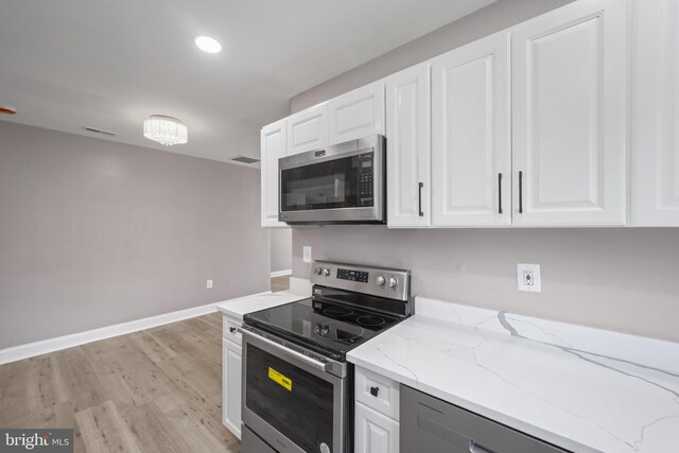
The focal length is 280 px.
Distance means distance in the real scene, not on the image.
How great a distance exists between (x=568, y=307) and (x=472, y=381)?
638mm

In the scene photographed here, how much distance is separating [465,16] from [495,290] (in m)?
1.46

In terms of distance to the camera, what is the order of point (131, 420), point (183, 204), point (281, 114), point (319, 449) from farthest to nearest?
point (183, 204) → point (281, 114) → point (131, 420) → point (319, 449)

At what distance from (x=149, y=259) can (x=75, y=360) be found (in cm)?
134

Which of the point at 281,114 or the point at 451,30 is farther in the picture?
the point at 281,114

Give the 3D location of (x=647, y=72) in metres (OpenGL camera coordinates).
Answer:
(0.94, 0.47, -0.85)

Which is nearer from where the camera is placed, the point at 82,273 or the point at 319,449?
the point at 319,449

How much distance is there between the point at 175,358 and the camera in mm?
2928

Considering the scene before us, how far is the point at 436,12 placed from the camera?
1.46 meters

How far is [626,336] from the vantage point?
1.07 metres

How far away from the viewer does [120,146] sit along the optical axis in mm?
3576

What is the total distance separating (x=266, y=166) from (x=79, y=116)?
224 centimetres

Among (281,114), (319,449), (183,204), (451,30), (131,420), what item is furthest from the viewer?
(183,204)

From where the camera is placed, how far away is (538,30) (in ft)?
3.35

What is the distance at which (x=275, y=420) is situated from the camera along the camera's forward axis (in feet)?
4.56

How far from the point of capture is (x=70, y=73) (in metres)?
2.01

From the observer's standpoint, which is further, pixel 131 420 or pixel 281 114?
pixel 281 114

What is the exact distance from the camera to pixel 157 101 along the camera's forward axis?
8.08 ft

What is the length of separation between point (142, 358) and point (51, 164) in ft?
7.73

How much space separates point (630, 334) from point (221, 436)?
230 centimetres

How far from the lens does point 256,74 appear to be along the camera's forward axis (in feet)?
6.72

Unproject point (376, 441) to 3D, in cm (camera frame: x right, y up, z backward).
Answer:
(14, -82, -105)

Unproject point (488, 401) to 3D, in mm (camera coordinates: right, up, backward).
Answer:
(438, -515, -817)
